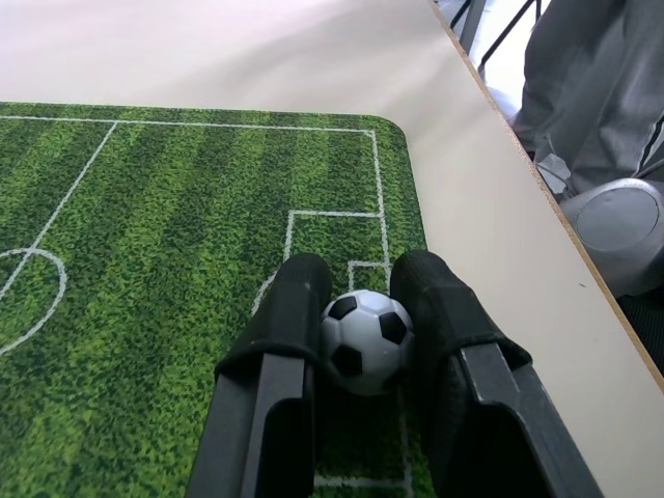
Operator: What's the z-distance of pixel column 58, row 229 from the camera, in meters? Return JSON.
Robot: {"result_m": 0.128}
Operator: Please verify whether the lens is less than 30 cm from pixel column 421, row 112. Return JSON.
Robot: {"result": true}
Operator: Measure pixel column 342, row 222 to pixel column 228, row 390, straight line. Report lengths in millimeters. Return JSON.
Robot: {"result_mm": 80}
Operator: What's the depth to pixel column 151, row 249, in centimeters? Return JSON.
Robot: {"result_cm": 12.2}
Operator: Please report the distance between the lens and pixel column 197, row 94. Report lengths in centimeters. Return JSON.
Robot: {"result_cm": 18.9}
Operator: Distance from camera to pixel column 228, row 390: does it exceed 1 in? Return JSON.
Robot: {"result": true}
